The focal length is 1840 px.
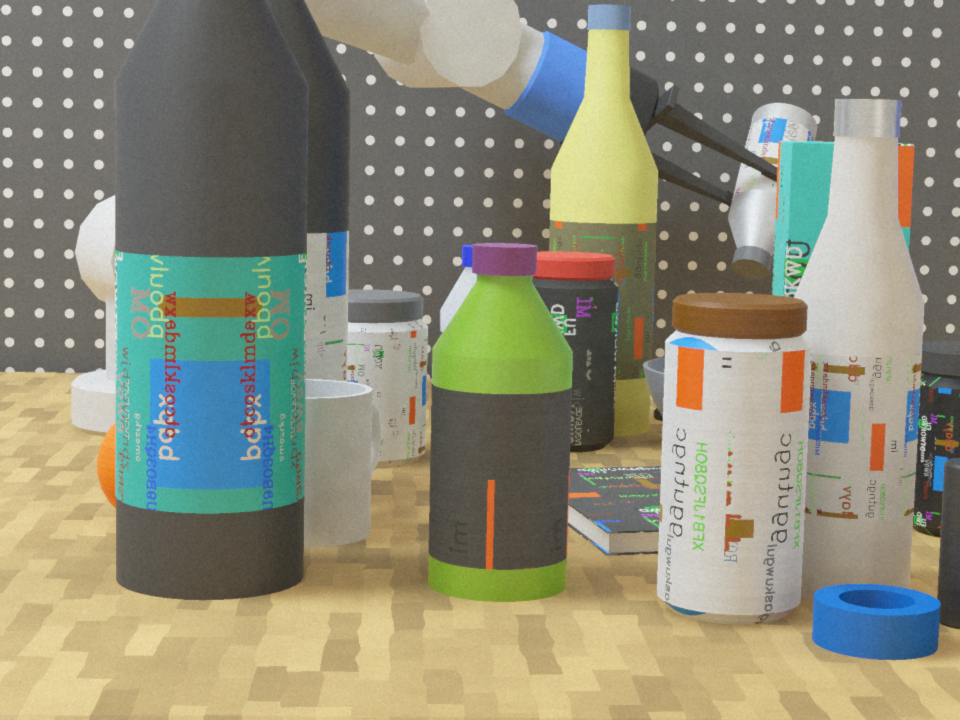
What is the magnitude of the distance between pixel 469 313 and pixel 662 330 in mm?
769

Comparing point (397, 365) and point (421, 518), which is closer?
point (421, 518)

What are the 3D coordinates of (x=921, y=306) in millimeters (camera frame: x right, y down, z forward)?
(203, -25, 848)

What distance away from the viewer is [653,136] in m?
1.573

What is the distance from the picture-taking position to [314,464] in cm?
93.5

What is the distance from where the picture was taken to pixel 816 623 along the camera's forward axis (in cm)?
78.2

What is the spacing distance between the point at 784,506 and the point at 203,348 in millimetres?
265

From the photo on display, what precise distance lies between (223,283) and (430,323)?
772 mm

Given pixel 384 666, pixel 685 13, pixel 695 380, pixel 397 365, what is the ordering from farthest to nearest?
pixel 685 13
pixel 397 365
pixel 695 380
pixel 384 666

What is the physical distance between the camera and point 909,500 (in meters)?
0.857

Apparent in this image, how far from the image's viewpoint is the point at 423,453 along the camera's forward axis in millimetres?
1182

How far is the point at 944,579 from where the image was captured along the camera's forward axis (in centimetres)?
81.3

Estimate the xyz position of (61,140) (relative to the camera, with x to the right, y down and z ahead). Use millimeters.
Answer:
(-352, -185, 1550)

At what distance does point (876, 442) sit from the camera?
841 millimetres

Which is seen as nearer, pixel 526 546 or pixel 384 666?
pixel 384 666

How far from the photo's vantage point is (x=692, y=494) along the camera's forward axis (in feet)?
2.643

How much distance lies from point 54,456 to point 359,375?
0.677 feet

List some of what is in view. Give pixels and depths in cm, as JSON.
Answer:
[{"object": "bottle", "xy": [612, 203], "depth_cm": 128.0}]
